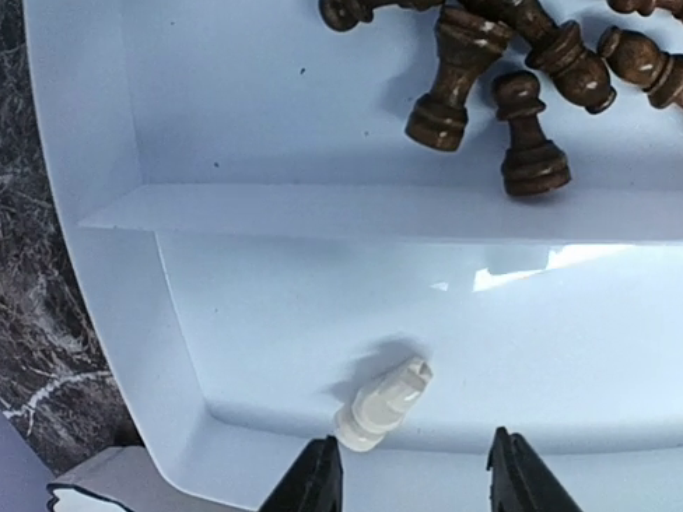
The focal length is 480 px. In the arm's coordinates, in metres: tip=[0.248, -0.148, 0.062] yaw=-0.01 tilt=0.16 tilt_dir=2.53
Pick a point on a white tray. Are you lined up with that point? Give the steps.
White tray: at (203, 58)
Spot straight below the gripper: (436, 333)
Error right in the picture ≈ -0.063 m
Error up in the picture ≈ 0.081 m
Picture right, in the arm's axes = (cos(yaw), sin(yaw)) = (cos(-0.01), sin(-0.01)) = (1.000, -0.010)
Picture up, in the arm's axes = (-sin(yaw), cos(yaw)) = (0.010, 1.000)
Move = error right × picture right + error up × picture up = -0.063 × (1.000, -0.010) + 0.081 × (0.010, 1.000) = (-0.062, 0.082) m
New position = tip + move = (0.248, -0.148) + (-0.062, 0.082) = (0.186, -0.066) m
Distance to move = √((-0.062)² + 0.082²) = 0.103 m
Lined up (within 0.02 m)? 0.103 ≥ 0.02, so no
